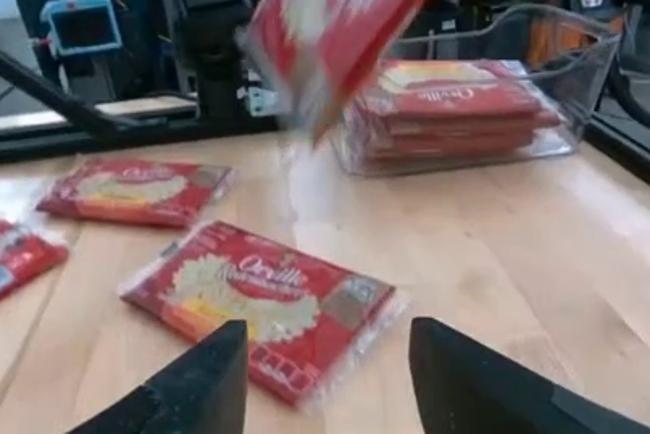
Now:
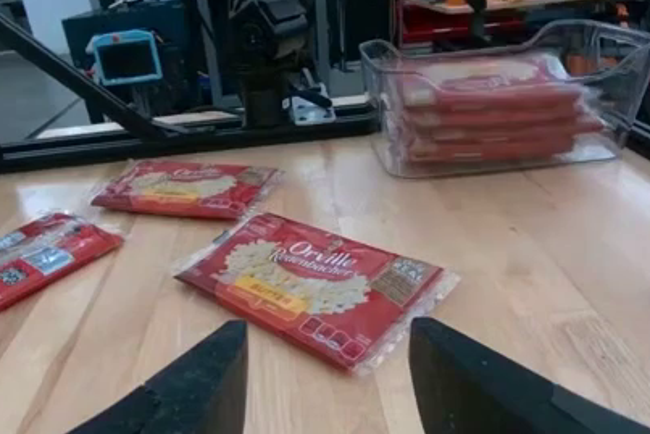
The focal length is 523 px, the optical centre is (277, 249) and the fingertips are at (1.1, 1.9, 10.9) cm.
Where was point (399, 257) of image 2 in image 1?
[351, 273]
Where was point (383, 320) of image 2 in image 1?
[332, 347]
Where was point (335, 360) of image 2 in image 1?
[281, 393]
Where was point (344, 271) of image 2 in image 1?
[294, 291]
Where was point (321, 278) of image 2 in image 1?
[271, 299]
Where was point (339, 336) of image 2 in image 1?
[286, 366]
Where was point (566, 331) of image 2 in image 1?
[516, 353]
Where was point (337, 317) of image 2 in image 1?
[285, 344]
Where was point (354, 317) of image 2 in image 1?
[302, 344]
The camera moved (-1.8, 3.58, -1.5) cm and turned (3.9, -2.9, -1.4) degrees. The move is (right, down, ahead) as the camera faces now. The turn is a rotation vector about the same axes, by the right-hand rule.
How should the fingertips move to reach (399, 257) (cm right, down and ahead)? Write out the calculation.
Match in image 1: (351, 273)
Lens distortion: small
With the camera's turn undone = (351, 273) rotated by (-3.9, 2.9, 1.4) degrees = (378, 311)
Shift in y = 311 − 257 = 54 px
Pixels from centre = 311 − 249 = 62 px
Depth = (focal length × move down − pixels from centre × move ahead) / shift = (523 × 3.58 − 62 × (-1.5)) / 54 = (1872.34 − (-93)) / 54 = 1965.34 / 54 = 36.4 cm
Right of the camera = (x − centre x) × depth / focal length = (399 − 277) × 36.4 / 523 = 8.5 cm
Down from the camera = (y − centre y) × depth / focal length = (257 − 249) × 36.4 / 523 = 0.6 cm
From the fingertips = (right, down, depth) − fingertips = (8.5, 0.6, 36.4) − (1.1, 1.9, 10.9) = (7.4, -1.3, 25.5) cm
Between the fingers? no
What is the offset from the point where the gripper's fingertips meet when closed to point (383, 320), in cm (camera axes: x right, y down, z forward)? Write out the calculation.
Match in image 1: (332, 347)
Lens distortion: small
With the camera's turn undone = (332, 347) rotated by (-3.9, 2.9, 1.4) degrees = (357, 387)
Shift in y = 387 − 320 = 67 px
Pixels from centre = 387 − 249 = 138 px
Depth = (focal length × move down − pixels from centre × move ahead) / shift = (523 × 3.58 − 138 × (-1.5)) / 67 = (1872.34 − (-207)) / 67 = 2079.34 / 67 = 31.0 cm
Right of the camera = (x − centre x) × depth / focal length = (383 − 277) × 31.0 / 523 = 6.3 cm
Down from the camera = (y − centre y) × depth / focal length = (320 − 249) × 31.0 / 523 = 4.2 cm
From the fingertips = (right, down, depth) − fingertips = (6.3, 4.2, 31.0) − (1.1, 1.9, 10.9) = (5.2, 2.3, 20.1) cm
Between the fingers? no
